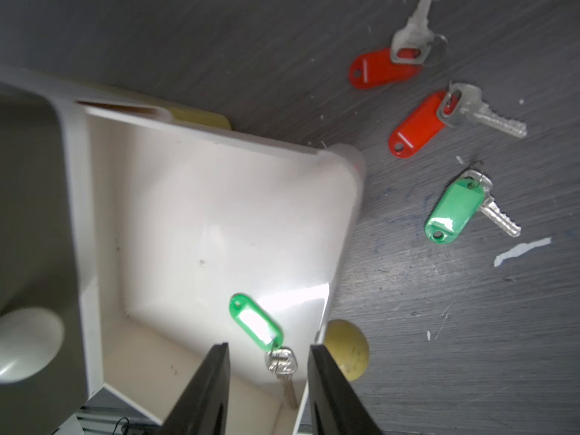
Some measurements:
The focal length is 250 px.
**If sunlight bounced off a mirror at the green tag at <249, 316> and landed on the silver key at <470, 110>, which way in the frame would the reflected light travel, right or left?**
right

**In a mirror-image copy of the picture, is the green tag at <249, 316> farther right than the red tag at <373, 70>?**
yes

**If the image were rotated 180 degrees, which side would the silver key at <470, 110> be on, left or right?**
left

